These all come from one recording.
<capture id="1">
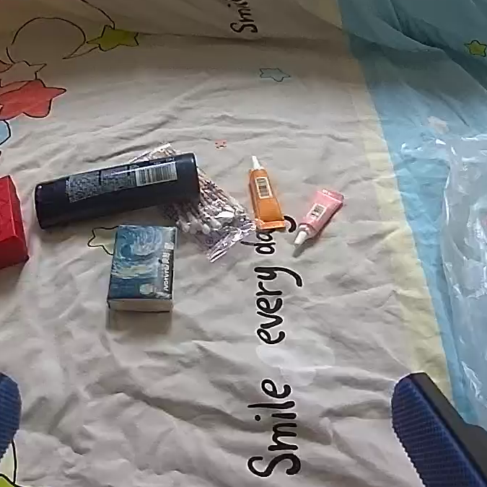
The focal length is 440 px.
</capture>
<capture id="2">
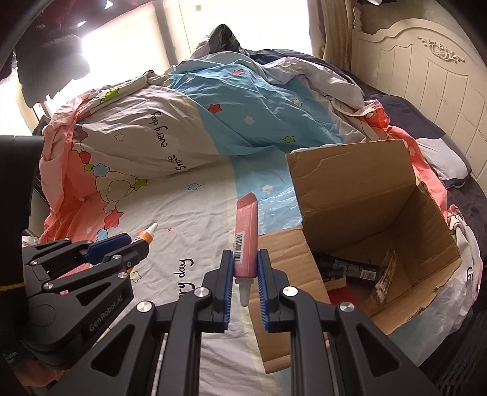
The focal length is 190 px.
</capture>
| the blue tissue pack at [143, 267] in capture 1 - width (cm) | 4.4 |
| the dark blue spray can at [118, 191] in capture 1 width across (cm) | 3.7 |
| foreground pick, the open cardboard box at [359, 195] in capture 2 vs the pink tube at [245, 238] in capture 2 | pink tube |
